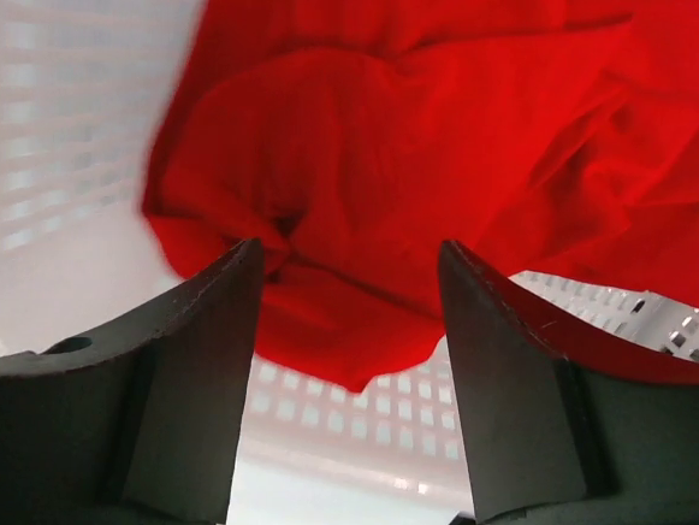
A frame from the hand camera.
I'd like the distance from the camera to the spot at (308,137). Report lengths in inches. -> about 9.2in
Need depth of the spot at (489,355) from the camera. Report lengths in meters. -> about 0.104m
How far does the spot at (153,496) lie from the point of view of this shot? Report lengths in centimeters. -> about 7.6cm
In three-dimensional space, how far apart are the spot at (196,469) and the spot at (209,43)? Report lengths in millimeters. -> about 198mm
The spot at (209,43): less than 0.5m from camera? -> yes
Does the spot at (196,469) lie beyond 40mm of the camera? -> yes
